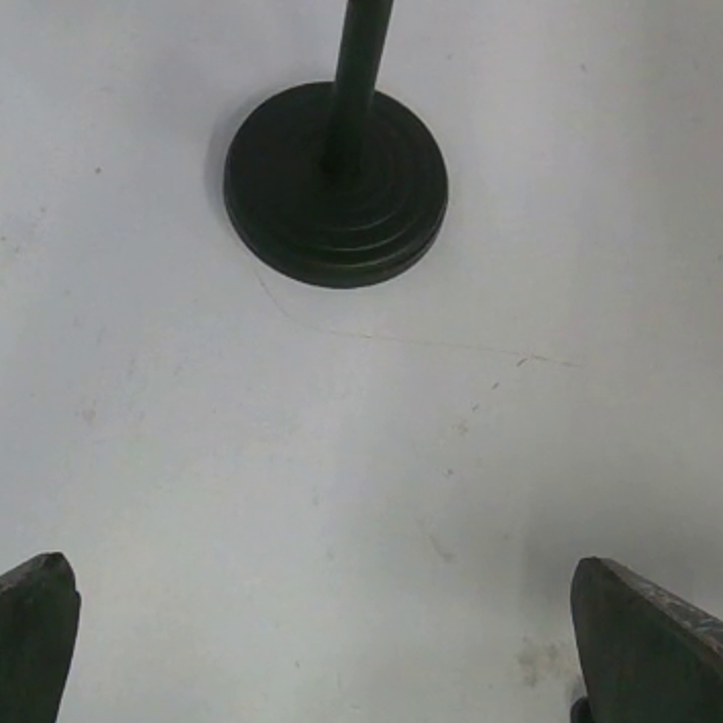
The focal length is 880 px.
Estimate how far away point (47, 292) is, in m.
0.41
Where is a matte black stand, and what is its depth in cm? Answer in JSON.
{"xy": [339, 180], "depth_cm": 42.7}
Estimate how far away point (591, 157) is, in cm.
46.7
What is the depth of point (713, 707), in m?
0.09
